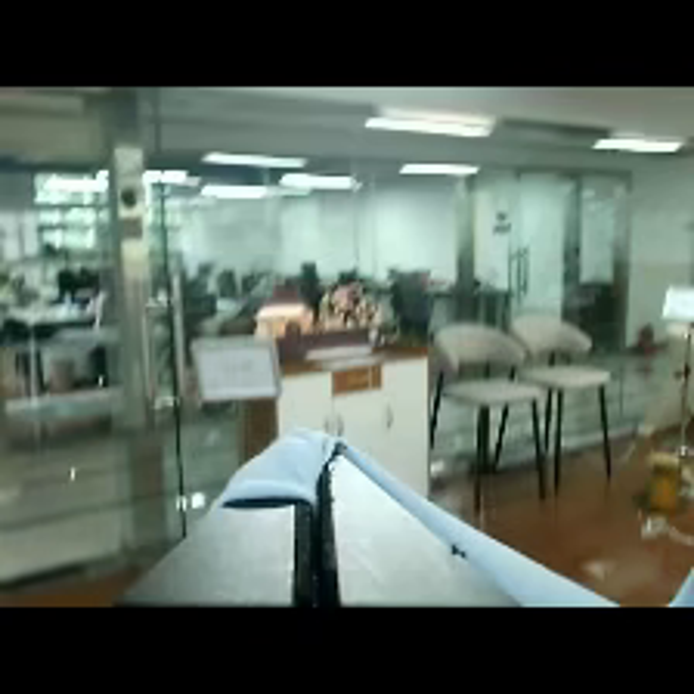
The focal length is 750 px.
### i need the depth for point <661, 503>
3.78 meters

